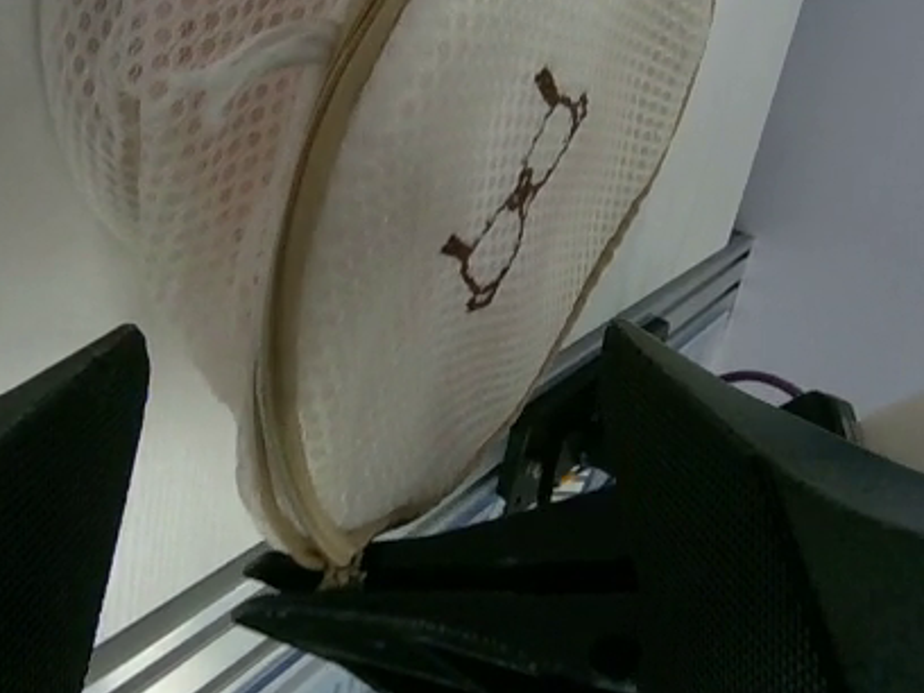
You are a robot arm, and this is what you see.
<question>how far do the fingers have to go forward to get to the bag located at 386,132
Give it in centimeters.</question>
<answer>2.0</answer>
